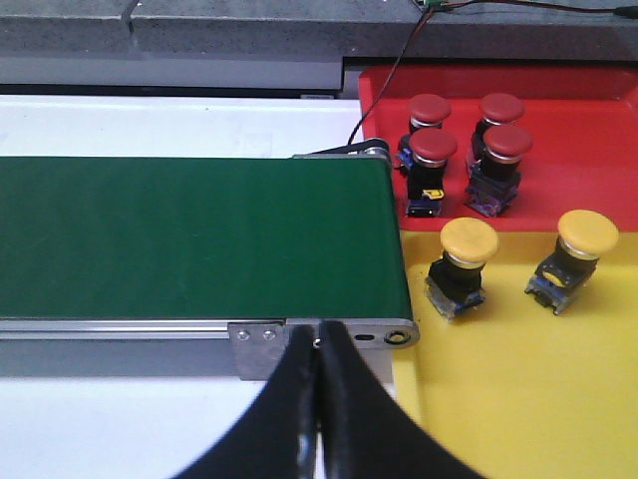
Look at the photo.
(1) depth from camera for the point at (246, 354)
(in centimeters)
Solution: Estimated at 31.2 cm.
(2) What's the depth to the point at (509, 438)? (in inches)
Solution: I'd say 12.2 in.
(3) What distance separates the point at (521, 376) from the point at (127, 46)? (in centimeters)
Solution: They're about 48.4 cm apart.
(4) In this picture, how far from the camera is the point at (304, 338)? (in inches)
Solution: The point at (304, 338) sits about 4.0 in away.
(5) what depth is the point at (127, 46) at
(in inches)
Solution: I'd estimate 20.5 in.
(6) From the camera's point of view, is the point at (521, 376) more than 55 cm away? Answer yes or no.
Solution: no
